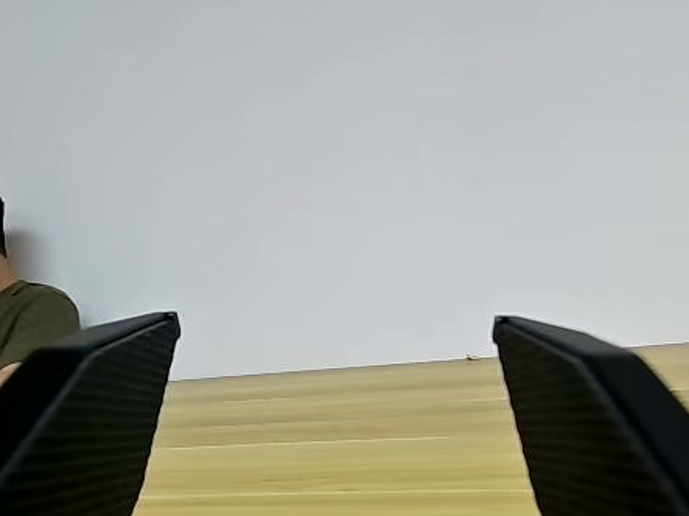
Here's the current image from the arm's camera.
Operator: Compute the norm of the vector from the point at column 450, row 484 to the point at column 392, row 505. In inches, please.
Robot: 2.2 inches
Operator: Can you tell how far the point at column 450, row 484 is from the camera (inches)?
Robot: 15.2 inches
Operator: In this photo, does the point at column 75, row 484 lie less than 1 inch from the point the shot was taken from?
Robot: no
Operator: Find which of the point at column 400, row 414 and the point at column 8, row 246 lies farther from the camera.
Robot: the point at column 8, row 246
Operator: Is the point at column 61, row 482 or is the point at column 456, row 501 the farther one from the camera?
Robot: the point at column 456, row 501
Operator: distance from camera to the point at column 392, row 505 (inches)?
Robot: 14.2 inches
